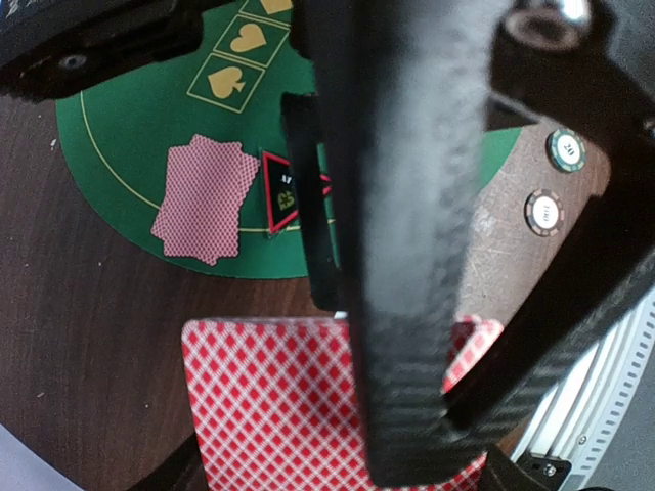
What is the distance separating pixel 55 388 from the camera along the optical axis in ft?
0.844

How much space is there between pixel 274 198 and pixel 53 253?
231 mm

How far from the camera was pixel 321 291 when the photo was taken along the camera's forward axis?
124 millimetres

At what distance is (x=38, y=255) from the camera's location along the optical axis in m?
0.254

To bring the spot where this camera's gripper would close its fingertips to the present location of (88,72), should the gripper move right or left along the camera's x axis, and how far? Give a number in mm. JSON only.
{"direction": "left", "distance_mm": 66}

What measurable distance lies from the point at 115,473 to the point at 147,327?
0.182 m

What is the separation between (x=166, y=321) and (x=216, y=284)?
56mm

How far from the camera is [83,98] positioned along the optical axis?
0.249 meters

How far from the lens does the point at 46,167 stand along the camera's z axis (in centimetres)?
25.3

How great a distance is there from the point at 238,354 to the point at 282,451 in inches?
0.92

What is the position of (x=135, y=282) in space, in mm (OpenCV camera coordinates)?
(-168, 22, 255)

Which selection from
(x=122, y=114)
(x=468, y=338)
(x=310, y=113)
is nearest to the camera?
(x=468, y=338)

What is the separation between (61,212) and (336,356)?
32.9 cm

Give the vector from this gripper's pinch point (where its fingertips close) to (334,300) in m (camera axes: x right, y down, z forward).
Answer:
(-0.002, -0.037, 0.032)

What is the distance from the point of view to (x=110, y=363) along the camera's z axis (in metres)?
0.256

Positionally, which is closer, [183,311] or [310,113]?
[310,113]

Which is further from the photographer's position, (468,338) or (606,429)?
(606,429)

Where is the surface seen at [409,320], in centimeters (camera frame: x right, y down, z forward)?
(0.7, 0.6, 3.3)

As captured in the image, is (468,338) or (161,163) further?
(161,163)

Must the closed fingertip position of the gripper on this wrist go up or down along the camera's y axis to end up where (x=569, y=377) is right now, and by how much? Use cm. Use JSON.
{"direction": "down", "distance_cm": 6.0}

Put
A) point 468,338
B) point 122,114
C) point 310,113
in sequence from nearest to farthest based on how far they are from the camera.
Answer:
point 468,338 → point 310,113 → point 122,114

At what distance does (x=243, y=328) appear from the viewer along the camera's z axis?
0.201 ft

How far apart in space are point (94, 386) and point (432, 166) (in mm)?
356

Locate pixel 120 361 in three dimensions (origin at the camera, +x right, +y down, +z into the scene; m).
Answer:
(-0.193, 0.094, 0.256)

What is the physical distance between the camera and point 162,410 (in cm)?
25.7

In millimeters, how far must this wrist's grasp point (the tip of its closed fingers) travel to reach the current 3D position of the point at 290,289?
168

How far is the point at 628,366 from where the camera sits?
0.828 ft
